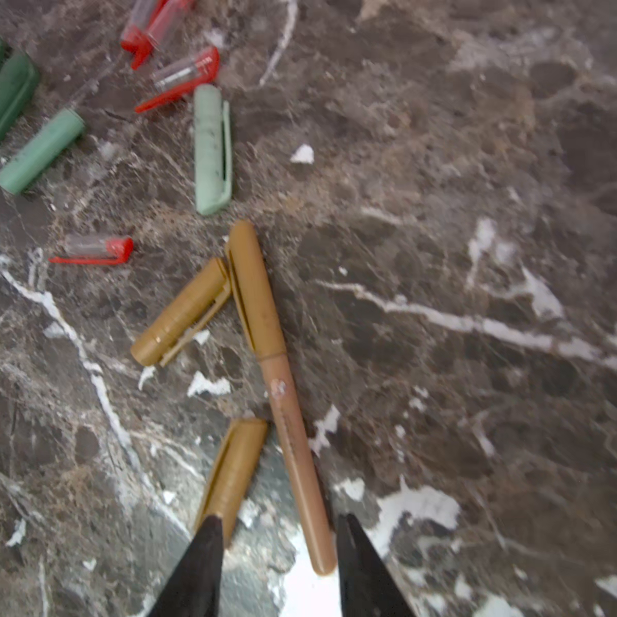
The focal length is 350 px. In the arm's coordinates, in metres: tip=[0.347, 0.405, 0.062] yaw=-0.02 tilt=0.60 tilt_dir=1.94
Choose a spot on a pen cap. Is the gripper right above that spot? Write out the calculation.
Pen cap: at (237, 459)
Going straight down, the gripper lands at: (305, 456)
Error right in the picture ≈ -0.028 m
Error up in the picture ≈ -0.004 m
Picture right, in the arm's axes = (cos(yaw), sin(yaw)) = (cos(-0.02), sin(-0.02)) = (1.000, -0.020)
Picture up, in the arm's axes = (-sin(yaw), cos(yaw)) = (0.020, 1.000)
Move = error right * picture right + error up * picture up = -0.028 * (1.000, -0.020) + (-0.004) * (0.020, 1.000) = (-0.028, -0.003) m
Goal = tip + move = (0.347, 0.405) + (-0.028, -0.003) = (0.319, 0.402) m
Length of the move = sqrt((-0.028)^2 + (-0.003)^2) = 0.028 m
Lined up (within 0.02 m)? 0.028 >= 0.02, so no
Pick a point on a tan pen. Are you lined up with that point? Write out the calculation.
Tan pen: at (247, 271)
Going straight down, the gripper lands at: (305, 456)
Error right in the picture ≈ -0.025 m
Error up in the picture ≈ 0.071 m
Picture right, in the arm's axes = (cos(yaw), sin(yaw)) = (cos(-0.02), sin(-0.02)) = (1.000, -0.020)
Picture up, in the arm's axes = (-sin(yaw), cos(yaw)) = (0.020, 1.000)
Move = error right * picture right + error up * picture up = -0.025 * (1.000, -0.020) + 0.071 * (0.020, 1.000) = (-0.024, 0.071) m
Goal = tip + move = (0.347, 0.405) + (-0.024, 0.071) = (0.323, 0.476) m
Length of the move = sqrt((-0.024)^2 + 0.071^2) = 0.075 m
Lined up (within 0.02 m)? 0.075 >= 0.02, so no
